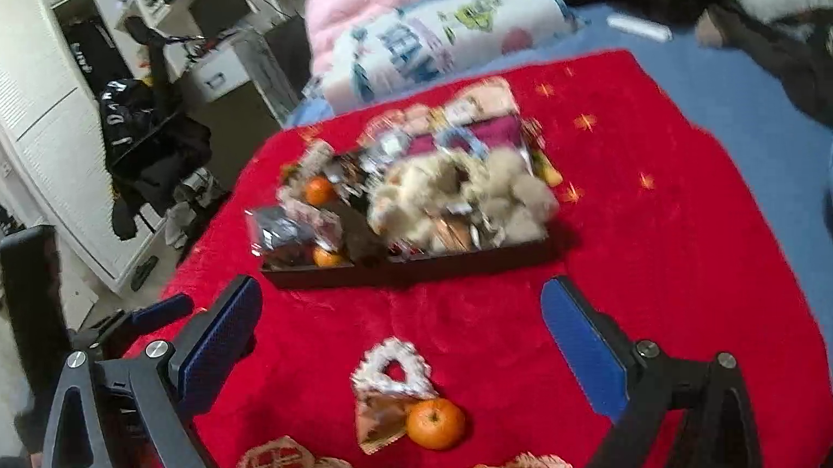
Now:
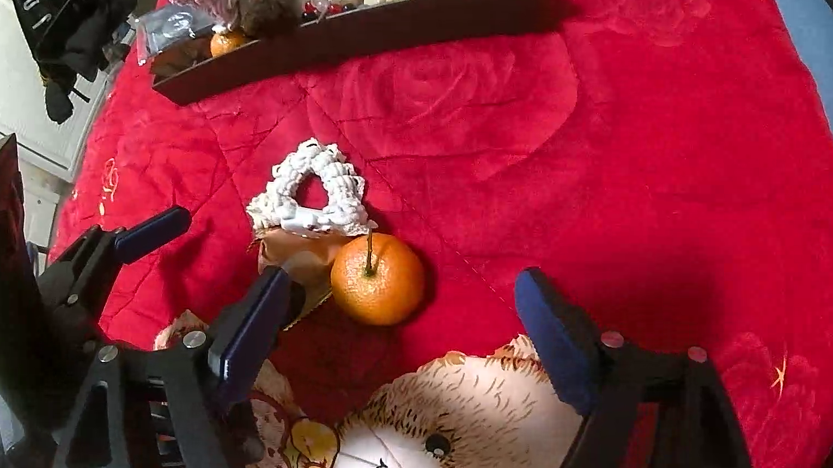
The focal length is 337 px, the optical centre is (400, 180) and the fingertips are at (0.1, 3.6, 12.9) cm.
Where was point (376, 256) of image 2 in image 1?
[438, 410]
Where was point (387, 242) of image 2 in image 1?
[444, 403]
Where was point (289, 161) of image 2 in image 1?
[378, 350]
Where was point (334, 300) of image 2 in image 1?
[407, 435]
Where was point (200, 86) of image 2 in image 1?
[301, 280]
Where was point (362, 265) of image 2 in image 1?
[429, 414]
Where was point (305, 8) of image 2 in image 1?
[393, 247]
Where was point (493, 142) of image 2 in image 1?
[514, 342]
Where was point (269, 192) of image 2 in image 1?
[364, 369]
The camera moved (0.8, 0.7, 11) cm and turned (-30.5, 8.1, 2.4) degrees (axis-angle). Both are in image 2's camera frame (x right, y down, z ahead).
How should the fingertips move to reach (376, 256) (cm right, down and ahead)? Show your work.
In image 1: (438, 410)
Lens distortion: too large to triangulate
Depth by eye: about 13.2 cm
Right of the camera = (x - centre x) * depth / focal length = (376 - 400) * 13.2 / 337 = -0.9 cm
Down from the camera = (y - centre y) * depth / focal length = (256 - 180) * 13.2 / 337 = 3.0 cm
From the fingertips = (right, down, depth) - fingertips = (-0.9, 3.0, 13.2) - (0.1, 3.6, 12.9) = (-1.0, -0.6, 0.3) cm
Between the fingers? yes
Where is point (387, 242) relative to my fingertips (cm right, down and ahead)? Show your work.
In image 1: (444, 403)
Lens distortion: too large to triangulate
Depth by eye: about 13.6 cm
Right of the camera = (x - centre x) * depth / focal length = (387 - 400) * 13.6 / 337 = -0.5 cm
Down from the camera = (y - centre y) * depth / focal length = (242 - 180) * 13.6 / 337 = 2.5 cm
From the fingertips = (right, down, depth) - fingertips = (-0.5, 2.5, 13.6) - (0.1, 3.6, 12.9) = (-0.6, -1.1, 0.7) cm
Between the fingers? maybe
